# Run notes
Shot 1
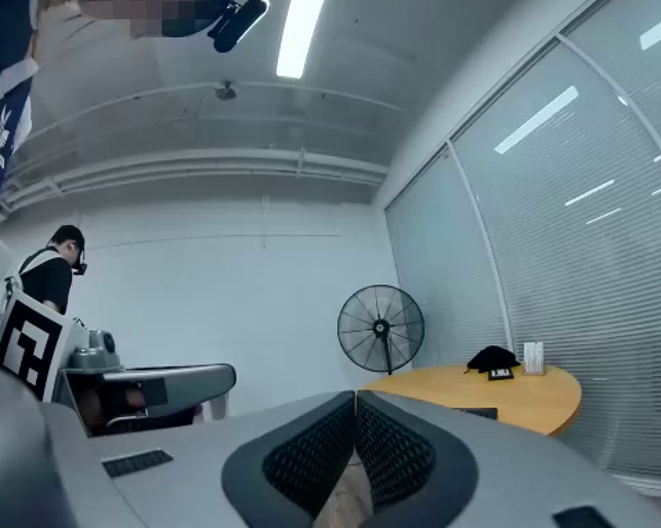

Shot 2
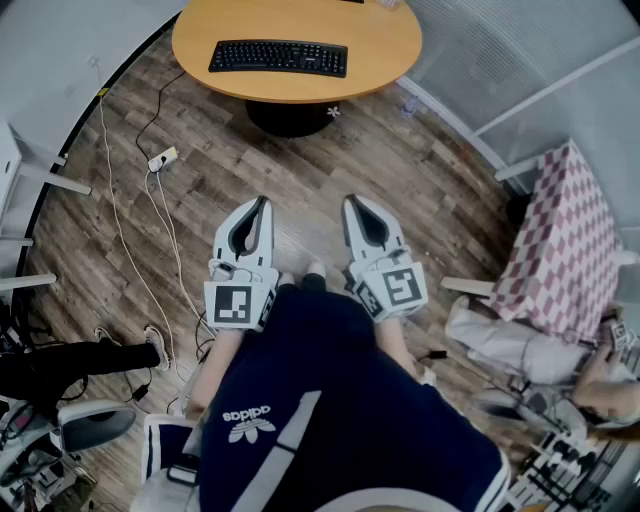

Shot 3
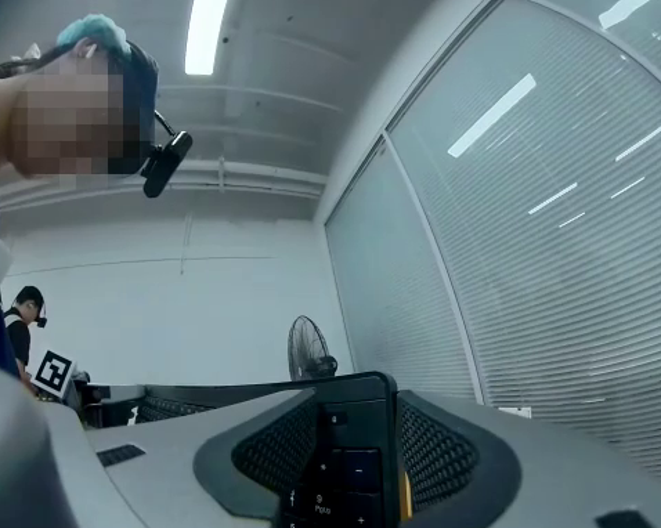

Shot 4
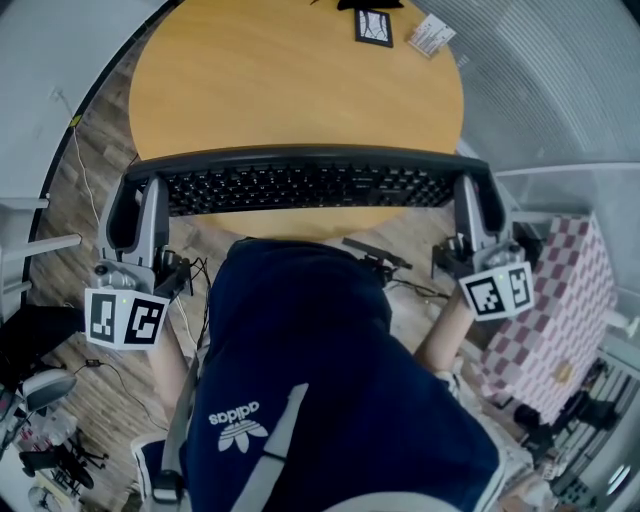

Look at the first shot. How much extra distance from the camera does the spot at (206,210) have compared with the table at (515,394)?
approx. 1.65 metres
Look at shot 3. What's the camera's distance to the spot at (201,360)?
approx. 1.41 metres
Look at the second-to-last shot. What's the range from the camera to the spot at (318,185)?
approx. 2.12 metres
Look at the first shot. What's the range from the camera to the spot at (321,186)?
approx. 2.55 metres
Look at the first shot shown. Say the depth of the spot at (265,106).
approx. 2.06 metres
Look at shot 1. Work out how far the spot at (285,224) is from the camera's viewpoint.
approx. 2.25 metres
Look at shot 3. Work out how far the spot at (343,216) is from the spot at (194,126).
approx. 1.74 metres
